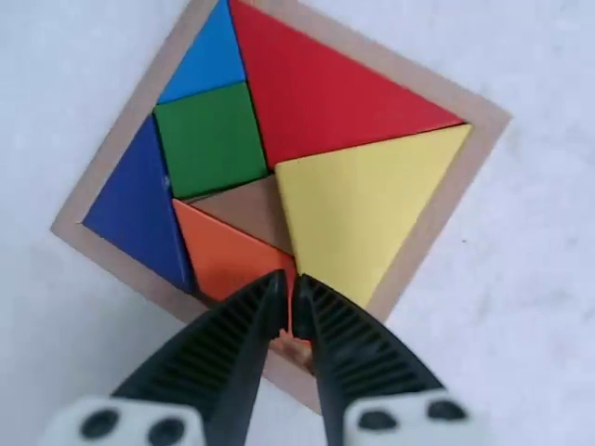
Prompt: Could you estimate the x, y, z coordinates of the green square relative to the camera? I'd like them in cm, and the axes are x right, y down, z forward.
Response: -3.5, -2.6, 15.5

